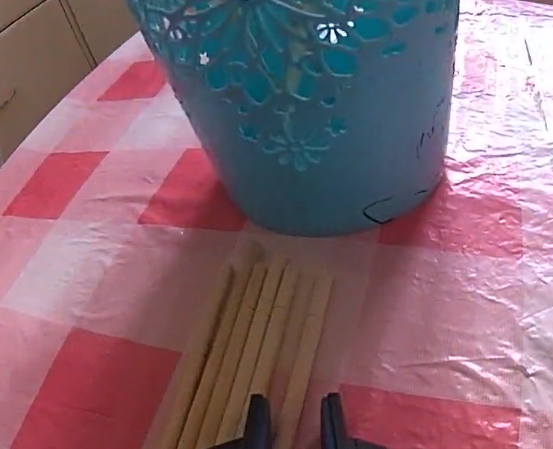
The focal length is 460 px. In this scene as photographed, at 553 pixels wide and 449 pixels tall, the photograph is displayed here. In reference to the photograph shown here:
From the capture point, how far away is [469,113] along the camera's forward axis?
213 mm

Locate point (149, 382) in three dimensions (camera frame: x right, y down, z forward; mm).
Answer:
(-44, 52, 144)

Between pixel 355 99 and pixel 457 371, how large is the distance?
0.086 meters

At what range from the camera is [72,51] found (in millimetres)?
1309

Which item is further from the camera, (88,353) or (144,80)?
(144,80)

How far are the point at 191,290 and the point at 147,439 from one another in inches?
2.35

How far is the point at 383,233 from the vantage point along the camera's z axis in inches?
6.65

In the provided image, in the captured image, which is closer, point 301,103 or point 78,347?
point 301,103

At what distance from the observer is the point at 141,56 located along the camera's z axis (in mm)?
355

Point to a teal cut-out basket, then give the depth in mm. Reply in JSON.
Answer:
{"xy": [297, 24], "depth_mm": 110}

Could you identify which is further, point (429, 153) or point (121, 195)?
point (121, 195)

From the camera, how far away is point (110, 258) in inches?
7.62

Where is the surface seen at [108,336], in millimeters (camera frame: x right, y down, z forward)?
(-65, 41, 163)

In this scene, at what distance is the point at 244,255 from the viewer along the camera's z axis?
17.5 centimetres

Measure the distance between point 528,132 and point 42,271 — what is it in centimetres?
24.1

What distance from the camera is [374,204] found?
16.3 centimetres

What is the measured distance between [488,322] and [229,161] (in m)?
0.104

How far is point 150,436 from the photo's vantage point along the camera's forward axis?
0.130 m
